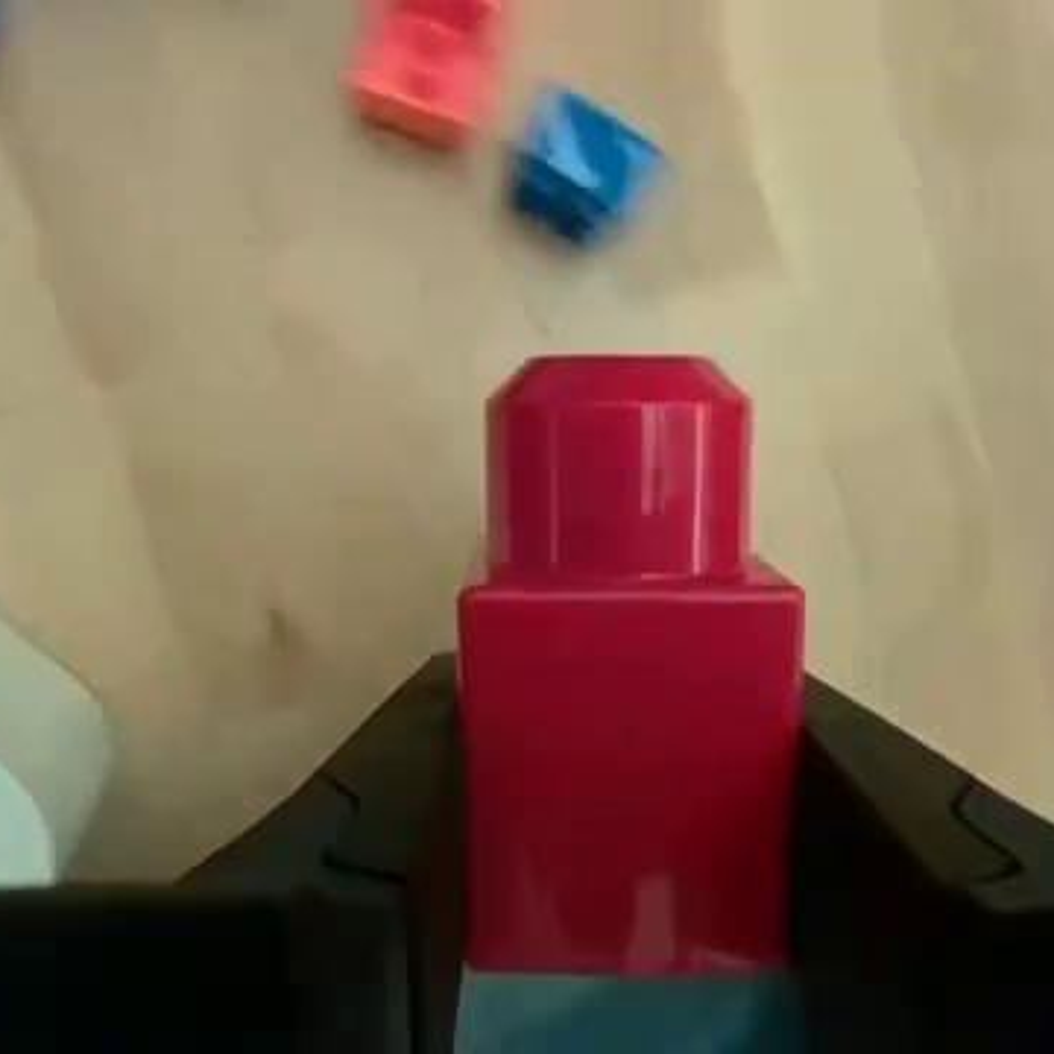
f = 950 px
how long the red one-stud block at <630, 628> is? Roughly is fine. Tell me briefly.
Around 6cm, longest side.
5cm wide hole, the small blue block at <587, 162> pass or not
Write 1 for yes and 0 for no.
1
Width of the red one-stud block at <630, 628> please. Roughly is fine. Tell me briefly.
Approximately 3cm.
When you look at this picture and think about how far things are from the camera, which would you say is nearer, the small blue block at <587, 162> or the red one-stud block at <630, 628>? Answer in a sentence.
It's the red one-stud block.
